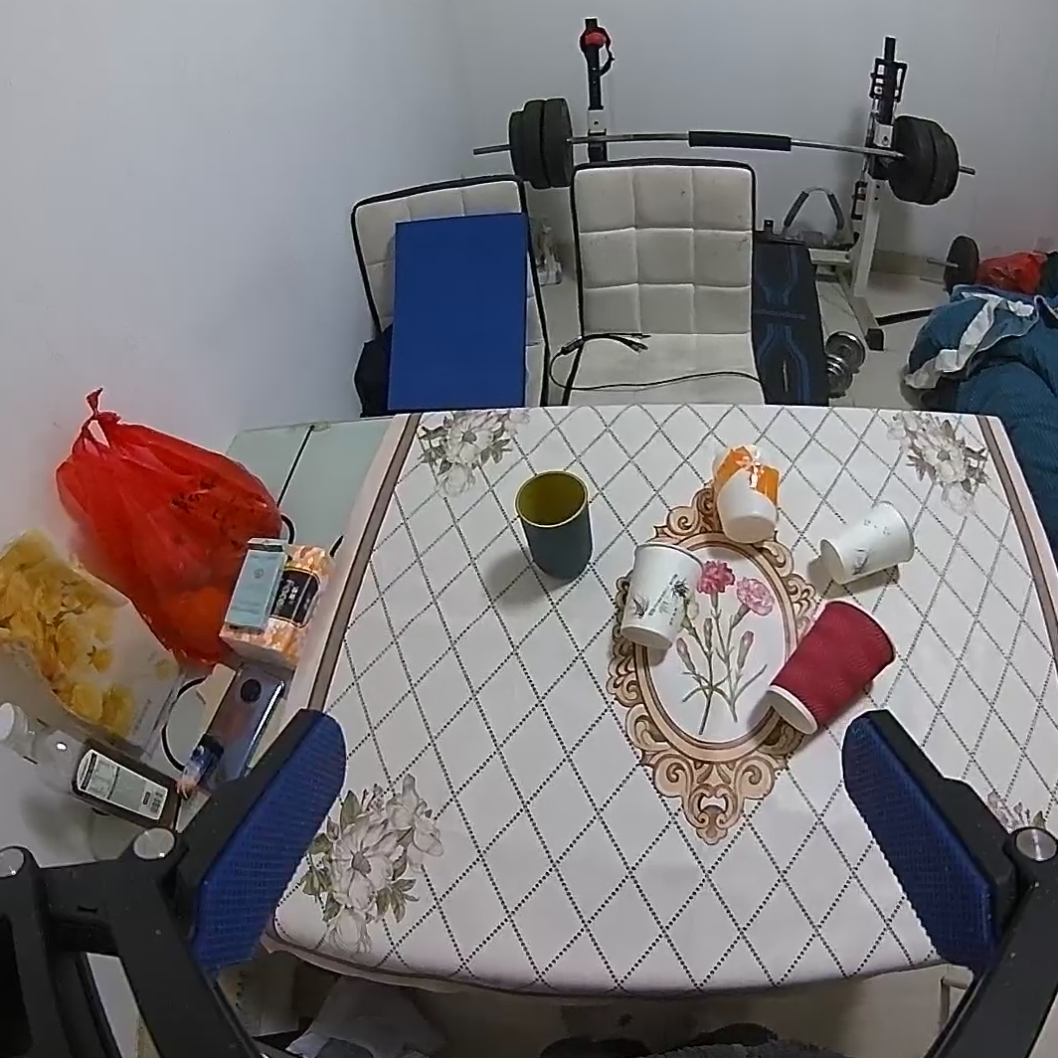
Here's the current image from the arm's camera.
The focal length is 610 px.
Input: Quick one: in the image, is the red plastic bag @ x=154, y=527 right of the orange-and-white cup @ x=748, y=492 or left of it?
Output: Left
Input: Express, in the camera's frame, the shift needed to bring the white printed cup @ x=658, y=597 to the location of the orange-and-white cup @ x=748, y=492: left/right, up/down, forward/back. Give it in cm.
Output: Right by 10.2 cm / up by 10.4 cm / forward by 5.5 cm
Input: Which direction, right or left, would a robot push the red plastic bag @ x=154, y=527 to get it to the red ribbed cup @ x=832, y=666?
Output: Right
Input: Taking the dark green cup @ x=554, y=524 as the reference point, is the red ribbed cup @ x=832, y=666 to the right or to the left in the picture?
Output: Right
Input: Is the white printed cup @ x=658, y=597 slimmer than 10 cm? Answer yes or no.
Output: Yes
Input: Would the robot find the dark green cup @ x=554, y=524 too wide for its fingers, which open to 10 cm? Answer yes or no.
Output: No
